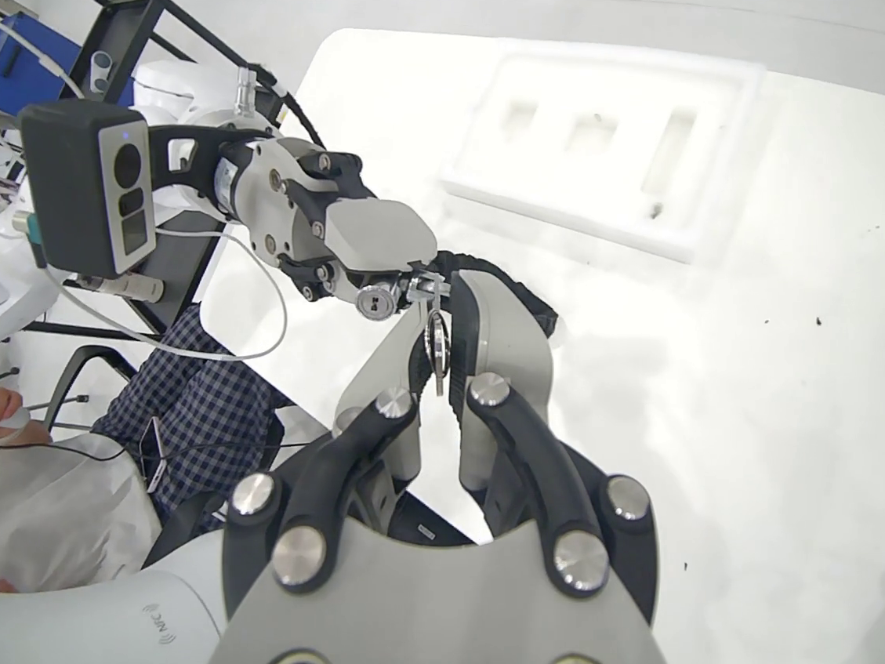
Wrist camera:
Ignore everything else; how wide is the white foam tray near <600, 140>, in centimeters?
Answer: 29.3 cm
